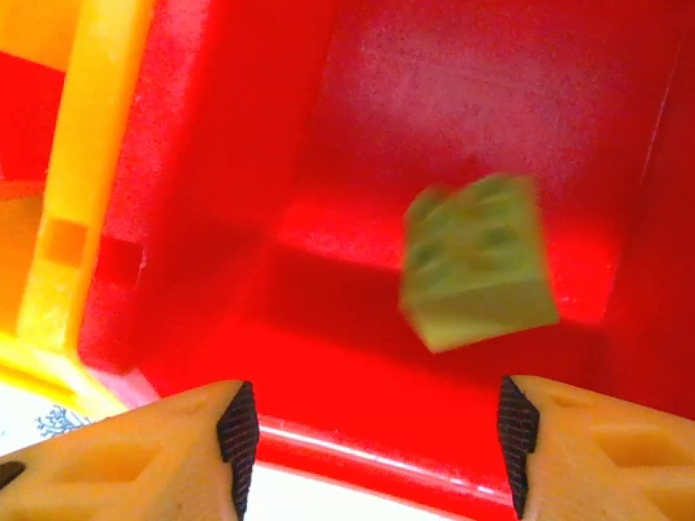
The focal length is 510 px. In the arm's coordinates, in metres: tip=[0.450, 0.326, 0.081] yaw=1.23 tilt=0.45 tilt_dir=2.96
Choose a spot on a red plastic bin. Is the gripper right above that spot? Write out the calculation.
Red plastic bin: pixel (511, 51)
Going straight down, the gripper lands at: (389, 328)
Gap right in the picture ≈ 0.036 m
Gap up in the picture ≈ 0.080 m
Picture right, in the arm's axes = (cos(yaw), sin(yaw)) = (cos(1.23), sin(1.23)) = (0.334, 0.942)
Picture up, in the arm's axes = (-sin(yaw), cos(yaw)) = (-0.942, 0.334)
Move = gap right × picture right + gap up × picture up = 0.036 × (0.334, 0.942) + 0.080 × (-0.942, 0.334) = (-0.063, 0.061) m
Target = tip + move = (0.450, 0.326) + (-0.063, 0.061) = (0.387, 0.387) m
Length of the move = √((-0.063)² + 0.061²) = 0.088 m
Lined up (within 0.02 m)? 0.088 ≥ 0.02, so no
